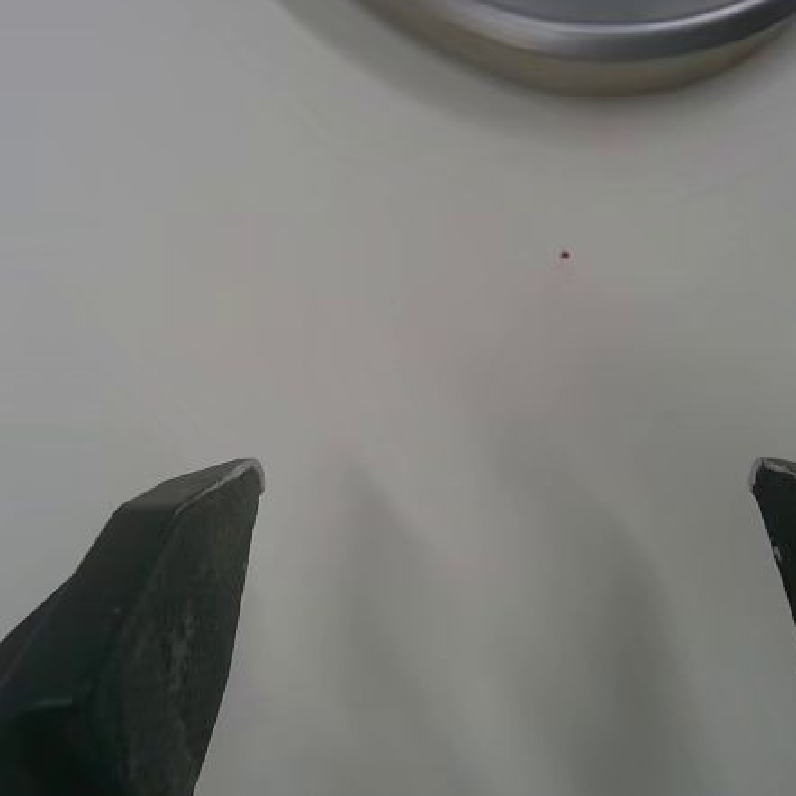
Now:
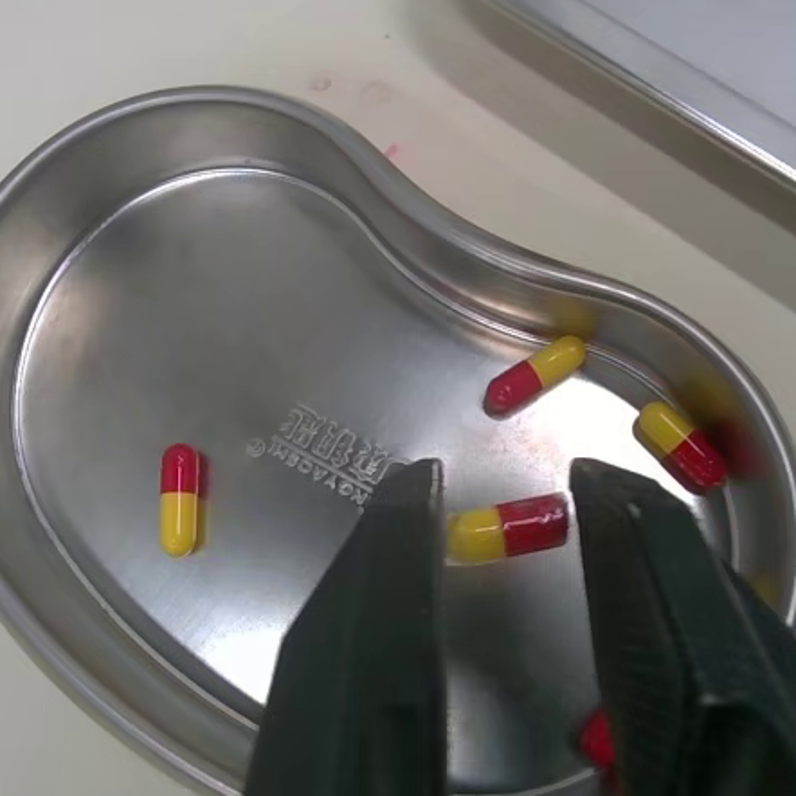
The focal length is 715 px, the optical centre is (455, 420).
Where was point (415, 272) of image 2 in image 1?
out of view
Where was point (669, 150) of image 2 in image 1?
out of view
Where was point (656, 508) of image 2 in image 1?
on the gripper
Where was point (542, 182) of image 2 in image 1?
out of view
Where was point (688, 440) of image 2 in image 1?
out of view
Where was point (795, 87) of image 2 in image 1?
out of view
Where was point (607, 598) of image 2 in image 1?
on the gripper
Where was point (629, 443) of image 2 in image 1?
out of view
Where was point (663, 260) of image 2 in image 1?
out of view
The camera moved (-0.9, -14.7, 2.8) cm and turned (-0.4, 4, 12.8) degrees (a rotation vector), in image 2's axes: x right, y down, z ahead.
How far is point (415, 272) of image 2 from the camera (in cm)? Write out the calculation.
Same point in image 1: out of view, so can't triangulate
Estimated depth ≈ 15.5 cm
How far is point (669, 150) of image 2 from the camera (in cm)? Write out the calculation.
Same point in image 1: out of view, so can't triangulate
Estimated depth ≈ 16.4 cm
